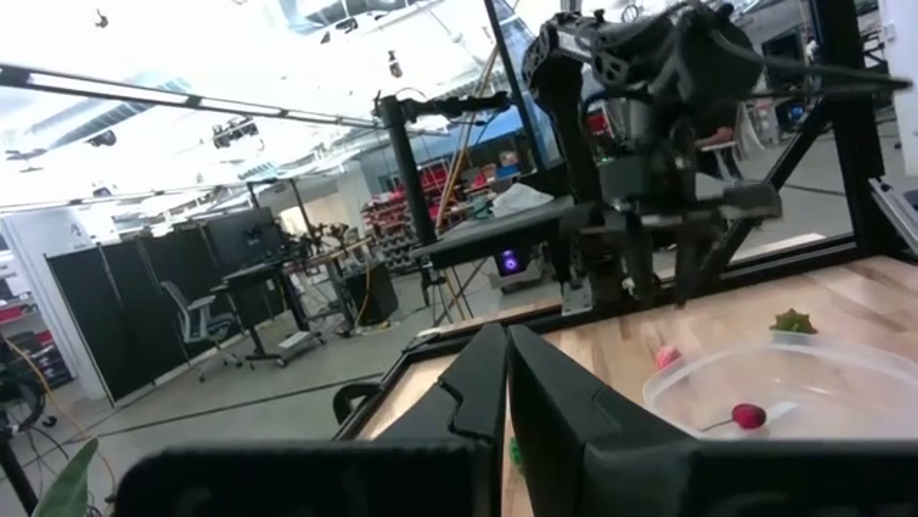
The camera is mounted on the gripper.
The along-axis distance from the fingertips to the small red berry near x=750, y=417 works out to 22.9 centimeters.
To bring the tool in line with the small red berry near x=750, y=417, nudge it right.
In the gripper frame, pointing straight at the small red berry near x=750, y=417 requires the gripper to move down.
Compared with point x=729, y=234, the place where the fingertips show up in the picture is lower.
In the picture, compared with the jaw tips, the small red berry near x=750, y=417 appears lower.
